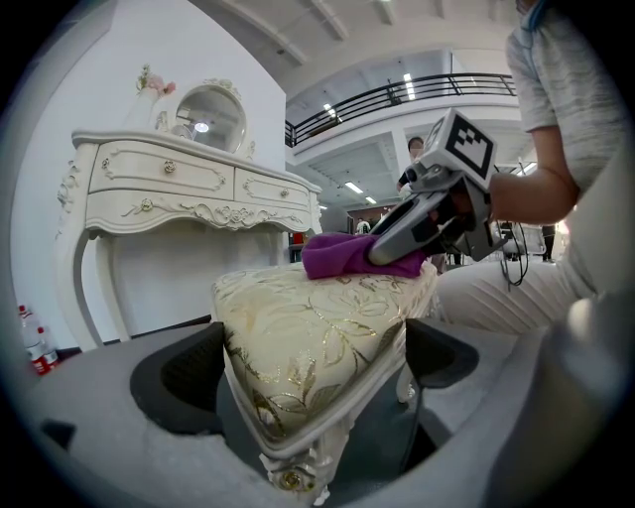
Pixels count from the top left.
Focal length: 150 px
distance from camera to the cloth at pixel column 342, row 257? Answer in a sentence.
As far as I can tell, the cloth at pixel column 342, row 257 is 15.0 cm from the camera.
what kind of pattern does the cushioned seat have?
it has a leafy floral pattern with shiny gold bits on a cream background.
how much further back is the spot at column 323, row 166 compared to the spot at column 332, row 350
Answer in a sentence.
The distance from the camera to the spot at column 323, row 166 minus the distance to the spot at column 332, row 350 comes out to 387.8 cm.
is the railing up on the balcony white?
no, it's black
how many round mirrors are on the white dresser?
just one
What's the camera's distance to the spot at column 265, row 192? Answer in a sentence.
Looking through the camera, the spot at column 265, row 192 is about 52.2 cm away.
